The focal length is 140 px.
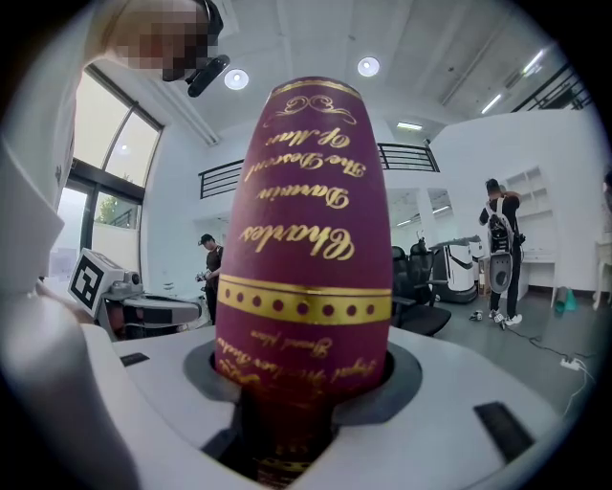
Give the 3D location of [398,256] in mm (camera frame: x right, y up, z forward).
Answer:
(1040, -108, 1439)

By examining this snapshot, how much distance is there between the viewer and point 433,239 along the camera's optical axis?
7.997 ft

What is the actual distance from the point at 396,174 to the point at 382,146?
87.6 cm

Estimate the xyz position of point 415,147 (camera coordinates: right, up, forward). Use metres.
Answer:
(2.843, 2.545, 2.730)

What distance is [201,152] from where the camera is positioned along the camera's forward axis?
299.5 cm

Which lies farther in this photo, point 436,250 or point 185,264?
point 185,264

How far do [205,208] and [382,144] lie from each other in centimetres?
435.3

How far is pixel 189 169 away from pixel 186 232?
152.6 cm

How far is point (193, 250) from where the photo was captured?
108.75 inches

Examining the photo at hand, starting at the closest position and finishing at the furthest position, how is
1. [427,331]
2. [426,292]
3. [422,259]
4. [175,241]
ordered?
[427,331]
[426,292]
[422,259]
[175,241]

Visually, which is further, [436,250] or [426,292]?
[436,250]

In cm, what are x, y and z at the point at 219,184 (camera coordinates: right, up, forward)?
(-201.1, 149.5, 299.3)

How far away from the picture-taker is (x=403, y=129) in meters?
3.92

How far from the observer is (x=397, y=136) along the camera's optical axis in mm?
3995

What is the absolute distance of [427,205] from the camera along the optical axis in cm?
248.4

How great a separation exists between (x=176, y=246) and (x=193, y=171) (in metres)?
1.90

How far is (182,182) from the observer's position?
97.15 inches

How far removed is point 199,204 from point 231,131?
2.31 metres

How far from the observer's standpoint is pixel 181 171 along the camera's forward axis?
2.41 metres

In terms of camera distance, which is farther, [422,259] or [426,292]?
[422,259]

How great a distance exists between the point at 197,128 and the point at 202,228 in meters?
2.63

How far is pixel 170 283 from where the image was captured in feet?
6.48

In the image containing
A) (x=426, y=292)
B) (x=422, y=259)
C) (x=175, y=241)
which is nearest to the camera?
(x=426, y=292)
